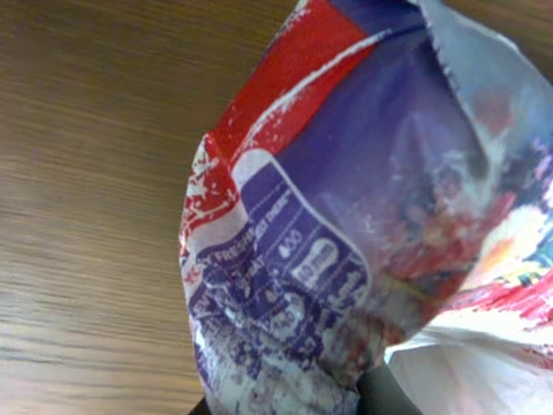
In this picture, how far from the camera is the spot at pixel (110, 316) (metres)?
0.145

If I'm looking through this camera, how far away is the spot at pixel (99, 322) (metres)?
0.146

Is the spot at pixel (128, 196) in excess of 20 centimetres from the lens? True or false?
false

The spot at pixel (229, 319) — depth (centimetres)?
6.5

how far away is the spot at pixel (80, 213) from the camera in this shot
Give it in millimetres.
131

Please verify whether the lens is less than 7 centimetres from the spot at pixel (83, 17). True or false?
false

